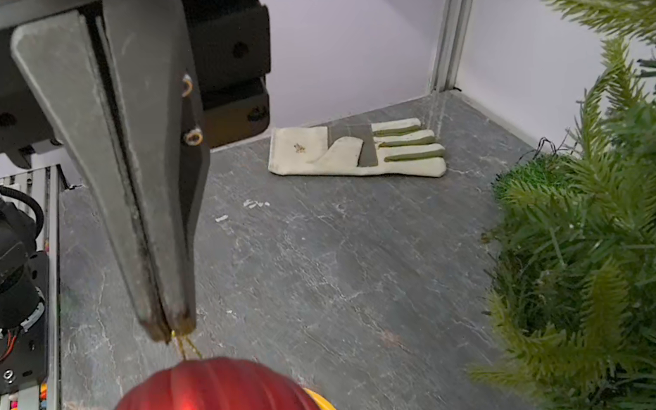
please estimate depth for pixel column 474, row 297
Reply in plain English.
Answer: The depth is 22.5 in.
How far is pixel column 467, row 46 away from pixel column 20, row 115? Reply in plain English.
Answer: Roughly 35.6 in in a straight line.
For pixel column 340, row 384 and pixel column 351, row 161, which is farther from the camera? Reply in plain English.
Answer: Pixel column 351, row 161, it's more distant.
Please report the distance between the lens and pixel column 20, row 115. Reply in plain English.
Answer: Depth: 4.3 in.
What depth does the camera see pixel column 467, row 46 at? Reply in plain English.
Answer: The depth is 36.5 in.
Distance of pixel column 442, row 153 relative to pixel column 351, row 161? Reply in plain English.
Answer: About 5.1 in apart.
